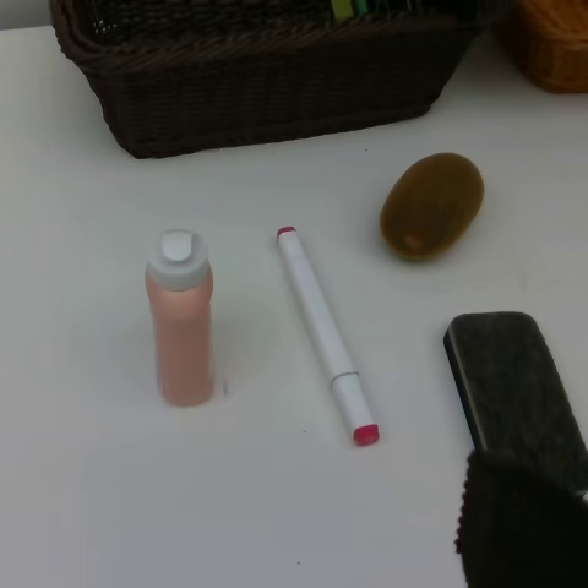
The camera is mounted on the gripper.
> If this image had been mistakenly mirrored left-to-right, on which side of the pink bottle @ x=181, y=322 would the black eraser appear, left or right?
left
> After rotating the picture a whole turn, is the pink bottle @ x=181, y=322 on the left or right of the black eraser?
left
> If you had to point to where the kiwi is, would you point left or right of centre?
right
